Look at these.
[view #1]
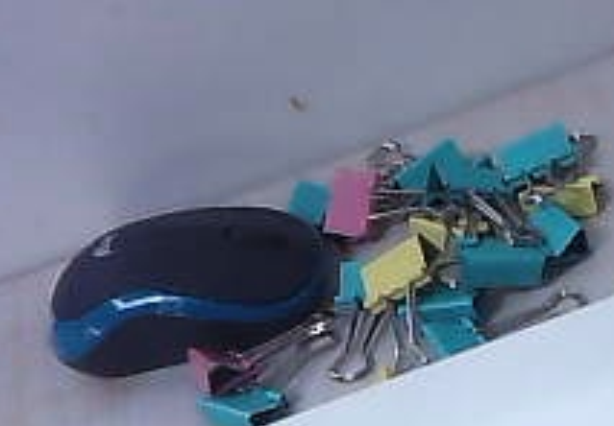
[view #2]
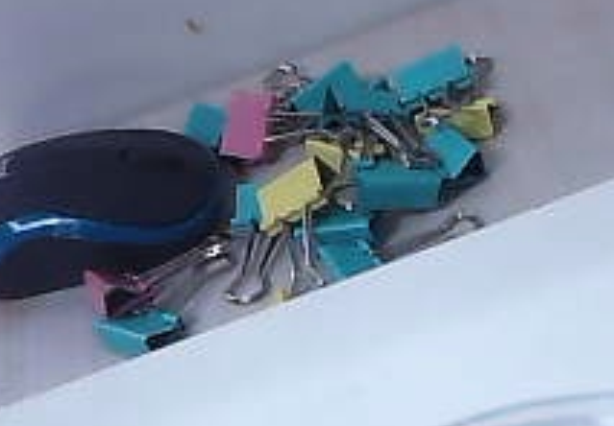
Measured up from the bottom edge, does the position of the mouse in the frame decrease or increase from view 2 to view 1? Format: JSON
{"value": "decrease"}

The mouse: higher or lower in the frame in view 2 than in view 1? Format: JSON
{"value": "higher"}

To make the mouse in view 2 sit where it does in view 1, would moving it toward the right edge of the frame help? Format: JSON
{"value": "yes"}

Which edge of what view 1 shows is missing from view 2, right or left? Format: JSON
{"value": "left"}

